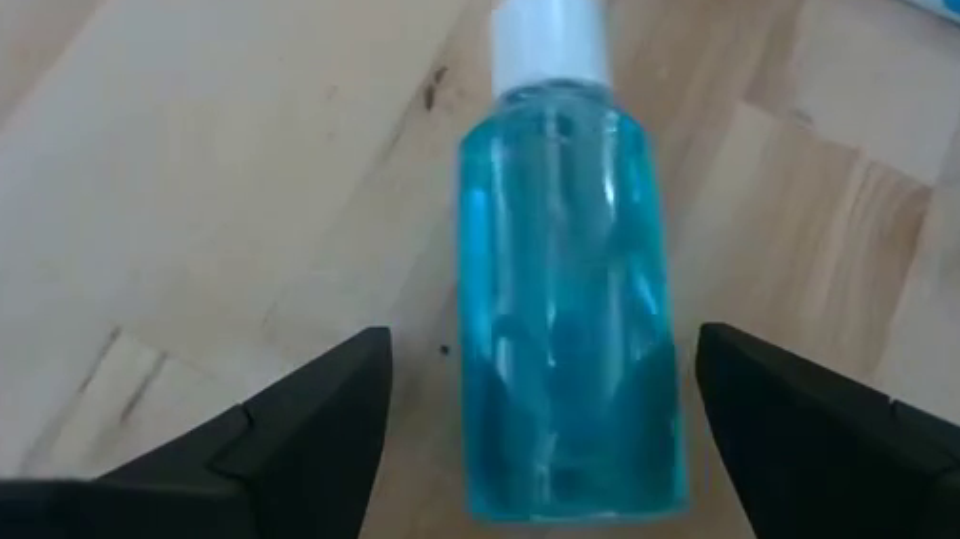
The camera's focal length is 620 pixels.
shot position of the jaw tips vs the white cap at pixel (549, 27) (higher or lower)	lower
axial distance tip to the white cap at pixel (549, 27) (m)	0.019
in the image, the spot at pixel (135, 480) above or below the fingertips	below
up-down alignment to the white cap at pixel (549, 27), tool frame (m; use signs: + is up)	0.053
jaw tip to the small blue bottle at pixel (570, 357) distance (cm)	1.6
